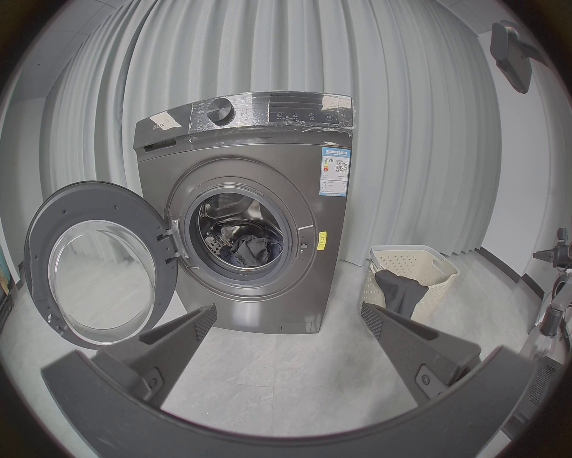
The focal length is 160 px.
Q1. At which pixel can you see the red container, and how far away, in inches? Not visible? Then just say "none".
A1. none

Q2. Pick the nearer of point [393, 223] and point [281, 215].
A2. point [281, 215]

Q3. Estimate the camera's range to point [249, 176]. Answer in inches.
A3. 13.8 in

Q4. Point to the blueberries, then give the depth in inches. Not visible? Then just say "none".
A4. none

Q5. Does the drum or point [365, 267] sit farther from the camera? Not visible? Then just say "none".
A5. point [365, 267]

